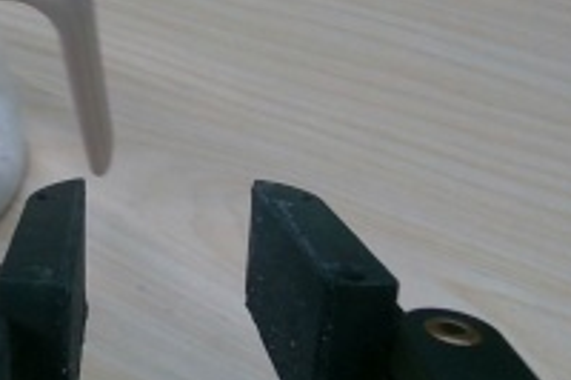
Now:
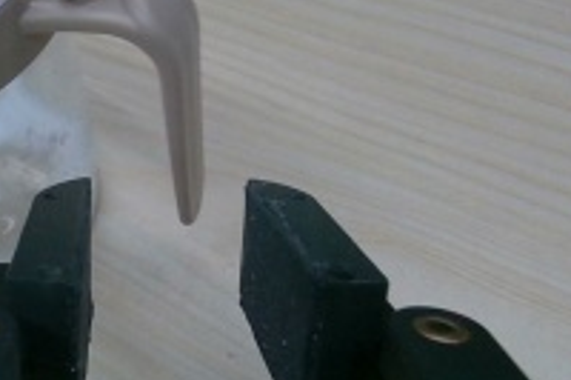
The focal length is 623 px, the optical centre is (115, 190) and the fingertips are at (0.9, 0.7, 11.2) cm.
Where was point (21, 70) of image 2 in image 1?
out of view
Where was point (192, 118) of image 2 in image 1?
[93, 75]
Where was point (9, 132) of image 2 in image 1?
out of view
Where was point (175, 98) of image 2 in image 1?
[76, 56]
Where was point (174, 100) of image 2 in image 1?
[75, 59]
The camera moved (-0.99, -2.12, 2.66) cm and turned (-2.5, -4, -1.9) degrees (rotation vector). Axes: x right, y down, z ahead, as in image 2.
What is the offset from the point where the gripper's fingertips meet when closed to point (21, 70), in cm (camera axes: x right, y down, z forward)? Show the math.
Same point in image 1: out of view, so can't triangulate
Depth by eye ≈ 11.9 cm
Right of the camera = (x - centre x) * depth / focal length = (21 - 115) * 11.9 / 623 = -1.8 cm
Down from the camera = (y - centre y) * depth / focal length = (70 - 190) * 11.9 / 623 = -2.3 cm
Offset = (right, down, depth) - fingertips = (-1.8, -2.3, 11.9) - (0.9, 0.7, 11.2) = (-2.7, -3.0, 0.7) cm
Would the fingertips close on that exact spot? no
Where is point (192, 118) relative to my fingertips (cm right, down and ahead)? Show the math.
Same point in image 1: (93, 75)
Lens distortion: small
Corrected for the turn = (93, 75) rotated by (2.5, 4, 1.9) degrees = (141, 47)
Disparity in y = 47 - 118 = -71 px
Pixels from centre = 47 - 190 = -143 px
Depth = (focal length * move down - pixels from centre * move ahead) / disparity = (623 * (-2.12) - (-143) * 2.66) / (-71) = (-1320.76 - (-380.38)) / (-71) = -940.38 / (-71) = 13.2 cm
Right of the camera = (x - centre x) * depth / focal length = (192 - 115) * 13.2 / 623 = 1.6 cm
Down from the camera = (y - centre y) * depth / focal length = (118 - 190) * 13.2 / 623 = -1.5 cm
Offset = (right, down, depth) - fingertips = (1.6, -1.5, 13.2) - (0.9, 0.7, 11.2) = (0.7, -2.2, 2.0) cm
Would the fingertips close on that exact spot? no
